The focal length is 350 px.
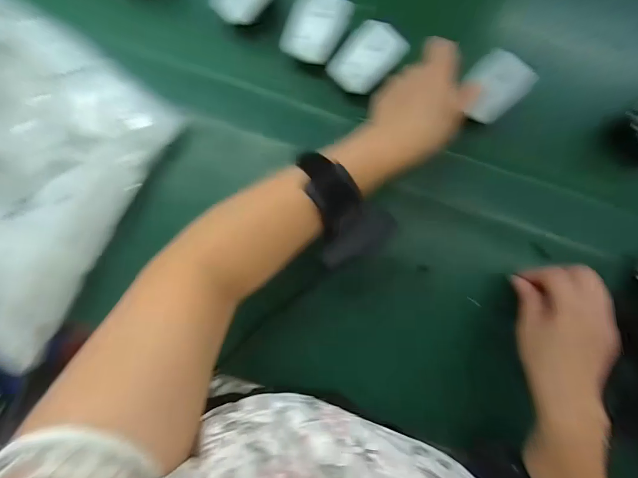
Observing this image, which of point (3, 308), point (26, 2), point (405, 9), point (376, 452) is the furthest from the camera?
point (405, 9)

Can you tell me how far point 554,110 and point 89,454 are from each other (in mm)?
1487

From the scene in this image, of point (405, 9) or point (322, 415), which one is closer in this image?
point (322, 415)

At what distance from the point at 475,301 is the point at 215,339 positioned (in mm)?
272

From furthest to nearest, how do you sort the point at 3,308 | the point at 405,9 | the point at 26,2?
the point at 405,9 → the point at 26,2 → the point at 3,308

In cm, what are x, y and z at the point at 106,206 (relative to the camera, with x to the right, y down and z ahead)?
(-20.8, -3.2, 34.1)

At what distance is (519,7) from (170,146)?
1489mm

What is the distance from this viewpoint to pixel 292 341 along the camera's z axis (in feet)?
1.481

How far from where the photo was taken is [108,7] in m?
0.375

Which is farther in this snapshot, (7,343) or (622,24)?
(622,24)

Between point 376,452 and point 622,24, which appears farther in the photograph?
point 622,24

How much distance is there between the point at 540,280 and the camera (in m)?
0.328

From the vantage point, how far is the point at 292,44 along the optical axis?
0.364 metres

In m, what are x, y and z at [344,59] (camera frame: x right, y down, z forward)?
(0.027, -0.189, 0.366)

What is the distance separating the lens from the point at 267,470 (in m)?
0.166

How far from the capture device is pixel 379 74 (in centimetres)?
35.8

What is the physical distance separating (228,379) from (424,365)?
0.708 feet

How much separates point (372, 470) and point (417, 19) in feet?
6.452

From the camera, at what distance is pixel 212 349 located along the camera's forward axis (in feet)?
0.792

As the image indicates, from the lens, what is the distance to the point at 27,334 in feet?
1.042

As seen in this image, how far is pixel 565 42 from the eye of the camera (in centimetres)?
113.4

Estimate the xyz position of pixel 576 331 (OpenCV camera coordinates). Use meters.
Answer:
(0.218, 0.078, 0.294)

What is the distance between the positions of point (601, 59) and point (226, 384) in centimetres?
131.9
